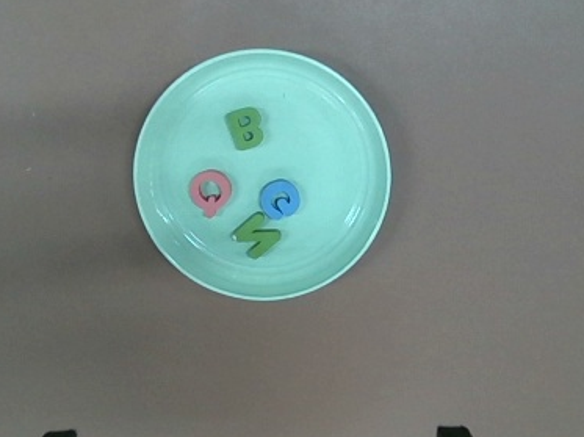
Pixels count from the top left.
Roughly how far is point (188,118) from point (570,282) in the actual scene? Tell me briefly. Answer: It's about 35.1 centimetres.
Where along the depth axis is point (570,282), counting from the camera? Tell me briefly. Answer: Its depth is about 51.9 centimetres.
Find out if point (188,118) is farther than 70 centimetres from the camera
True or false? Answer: false
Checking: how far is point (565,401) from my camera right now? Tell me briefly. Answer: Roughly 55.1 centimetres.
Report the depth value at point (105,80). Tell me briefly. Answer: 47.3 centimetres or so.
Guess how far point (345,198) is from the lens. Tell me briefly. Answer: 49.3 centimetres or so.
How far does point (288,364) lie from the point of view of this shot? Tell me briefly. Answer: Roughly 54.1 centimetres.
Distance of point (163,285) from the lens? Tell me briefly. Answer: 52.1 centimetres.
